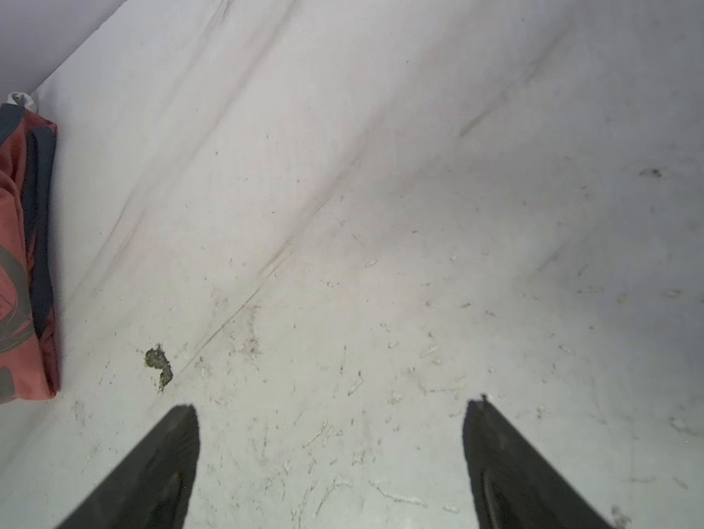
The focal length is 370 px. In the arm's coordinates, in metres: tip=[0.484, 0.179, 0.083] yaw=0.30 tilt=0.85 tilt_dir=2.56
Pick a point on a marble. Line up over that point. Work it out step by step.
Marble: at (451, 137)
Where the gripper would land: (421, 376)
Error right in the image: about 0.016 m
Error up in the image: about 0.087 m
Image right, in the arm's axes = (cos(yaw), sin(yaw)) = (cos(0.30), sin(0.30)) = (0.955, 0.296)
Image up, in the arm's axes = (-sin(yaw), cos(yaw)) = (-0.296, 0.955)
Move = error right * image right + error up * image up = 0.016 * (0.955, 0.296) + 0.087 * (-0.296, 0.955) = (-0.010, 0.088) m
New position = tip + move = (0.484, 0.179) + (-0.010, 0.088) = (0.474, 0.267) m
Distance to move = sqrt((-0.010)^2 + 0.088^2) = 0.089 m
Lined up before moving (within 0.02 m)? 0.089 >= 0.02, so no
